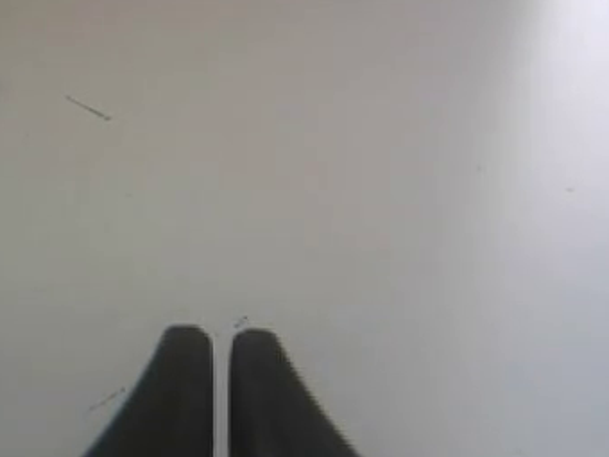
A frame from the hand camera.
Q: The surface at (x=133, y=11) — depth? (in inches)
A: 22.6 in
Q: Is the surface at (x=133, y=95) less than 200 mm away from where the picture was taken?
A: no
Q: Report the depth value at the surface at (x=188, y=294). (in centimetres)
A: 35.8 cm
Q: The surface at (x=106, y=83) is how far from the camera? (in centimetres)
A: 49.4 cm
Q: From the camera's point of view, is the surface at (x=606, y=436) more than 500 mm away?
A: no
